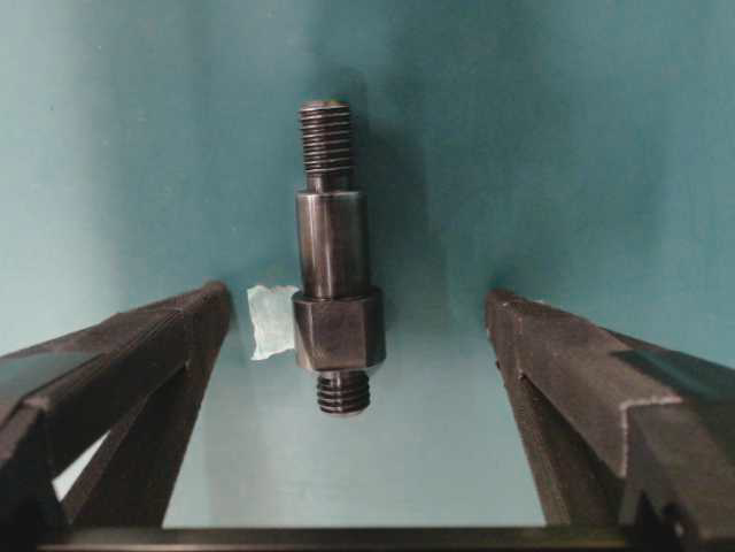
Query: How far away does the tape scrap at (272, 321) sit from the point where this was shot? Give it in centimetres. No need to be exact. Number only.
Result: 17
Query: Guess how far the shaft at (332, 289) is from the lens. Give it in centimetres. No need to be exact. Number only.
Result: 16
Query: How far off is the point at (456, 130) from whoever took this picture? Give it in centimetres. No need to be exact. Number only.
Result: 16
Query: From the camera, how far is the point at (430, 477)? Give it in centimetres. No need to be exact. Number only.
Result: 18
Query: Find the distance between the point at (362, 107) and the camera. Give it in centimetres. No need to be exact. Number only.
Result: 15
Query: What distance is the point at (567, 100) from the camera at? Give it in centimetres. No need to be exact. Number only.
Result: 16
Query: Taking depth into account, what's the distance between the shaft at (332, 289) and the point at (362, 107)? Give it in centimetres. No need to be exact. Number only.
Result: 4
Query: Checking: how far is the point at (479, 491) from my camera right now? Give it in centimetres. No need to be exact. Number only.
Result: 18
